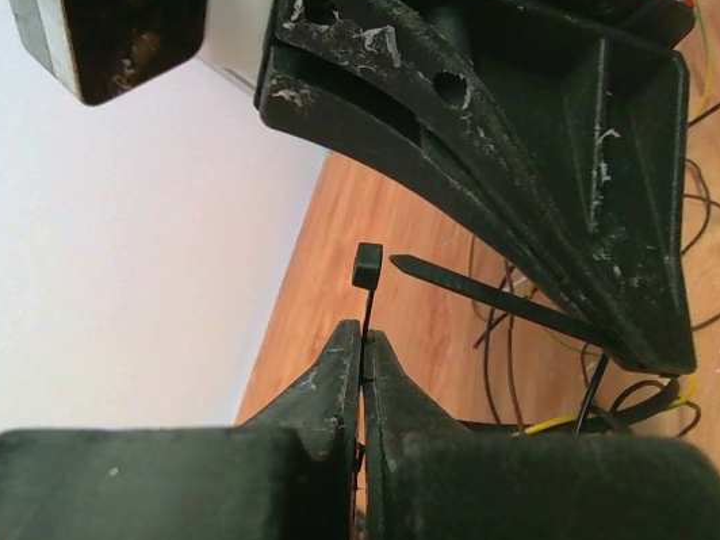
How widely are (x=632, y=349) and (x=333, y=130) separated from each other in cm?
9.0

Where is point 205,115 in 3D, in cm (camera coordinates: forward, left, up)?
(76.6, 22.5, 22.4)

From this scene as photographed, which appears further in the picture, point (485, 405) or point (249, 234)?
point (249, 234)

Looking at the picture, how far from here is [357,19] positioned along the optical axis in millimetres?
112

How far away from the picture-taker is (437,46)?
0.111 meters

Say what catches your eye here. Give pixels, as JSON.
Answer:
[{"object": "zip tie", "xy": [368, 264]}]

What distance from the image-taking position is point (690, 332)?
11.9 centimetres

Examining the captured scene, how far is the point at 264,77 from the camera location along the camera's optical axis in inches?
5.27

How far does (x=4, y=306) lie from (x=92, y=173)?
18.8cm

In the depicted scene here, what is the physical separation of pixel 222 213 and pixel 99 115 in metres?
0.194

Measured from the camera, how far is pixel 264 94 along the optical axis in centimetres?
13.6

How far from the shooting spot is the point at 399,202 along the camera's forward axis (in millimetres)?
561

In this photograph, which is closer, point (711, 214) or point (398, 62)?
point (398, 62)

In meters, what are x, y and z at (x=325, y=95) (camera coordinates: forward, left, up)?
(0.131, 0.009, 0.043)

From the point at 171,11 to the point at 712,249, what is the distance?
25.8 cm

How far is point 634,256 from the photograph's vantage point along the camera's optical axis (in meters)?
0.121

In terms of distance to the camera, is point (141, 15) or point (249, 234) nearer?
point (141, 15)

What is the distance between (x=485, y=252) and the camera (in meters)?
0.401
